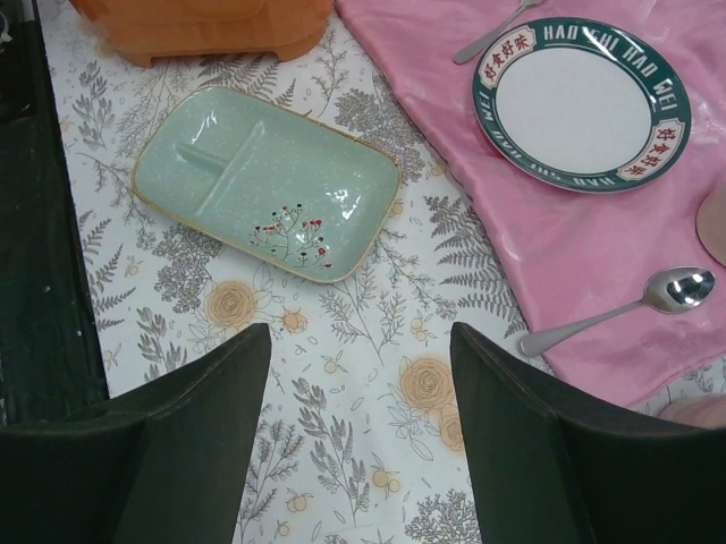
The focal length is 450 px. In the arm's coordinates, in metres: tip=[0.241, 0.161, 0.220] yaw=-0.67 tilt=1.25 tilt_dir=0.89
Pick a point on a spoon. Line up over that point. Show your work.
Spoon: pixel (676, 289)
Going straight down, the gripper lands at: (356, 401)
Error right in the picture ≈ 0.254 m
Error up in the picture ≈ 0.082 m
Picture right, in the arm's axes = (cos(yaw), sin(yaw)) = (cos(-0.67), sin(-0.67)) = (0.784, -0.621)
Picture up, in the arm's axes = (-sin(yaw), cos(yaw)) = (0.621, 0.784)
Move = error right * picture right + error up * picture up = 0.254 * (0.784, -0.621) + 0.082 * (0.621, 0.784) = (0.250, -0.093) m
New position = tip + move = (0.241, 0.161) + (0.250, -0.093) = (0.491, 0.068) m
Distance to move = sqrt(0.250^2 + (-0.093)^2) = 0.267 m
Lined up already (within 0.02 m)? 0.267 >= 0.02, so no
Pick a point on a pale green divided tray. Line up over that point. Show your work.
Pale green divided tray: pixel (258, 176)
Going straight down, the gripper lands at: (356, 401)
Error right in the picture ≈ -0.089 m
Error up in the picture ≈ 0.193 m
Picture right, in the arm's axes = (cos(yaw), sin(yaw)) = (cos(-0.67), sin(-0.67)) = (0.784, -0.621)
Picture up, in the arm's axes = (-sin(yaw), cos(yaw)) = (0.621, 0.784)
Move = error right * picture right + error up * picture up = -0.089 * (0.784, -0.621) + 0.193 * (0.621, 0.784) = (0.050, 0.207) m
New position = tip + move = (0.241, 0.161) + (0.050, 0.207) = (0.291, 0.368) m
Distance to move = sqrt(0.050^2 + 0.207^2) = 0.213 m
Lined up already (within 0.02 m)? 0.213 >= 0.02, so no
